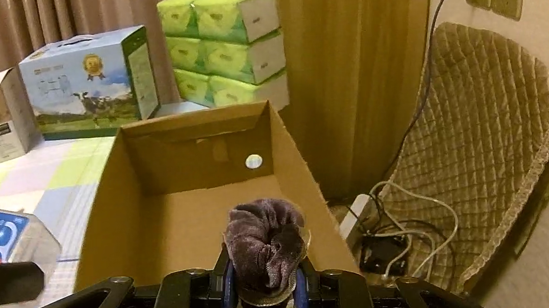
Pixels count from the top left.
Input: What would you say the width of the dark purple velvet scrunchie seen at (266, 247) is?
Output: It's about 2.8cm across.
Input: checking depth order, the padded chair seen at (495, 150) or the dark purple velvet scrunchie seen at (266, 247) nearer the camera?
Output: The nearer one is the dark purple velvet scrunchie.
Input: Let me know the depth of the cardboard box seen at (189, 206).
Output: The depth is 50.5cm.
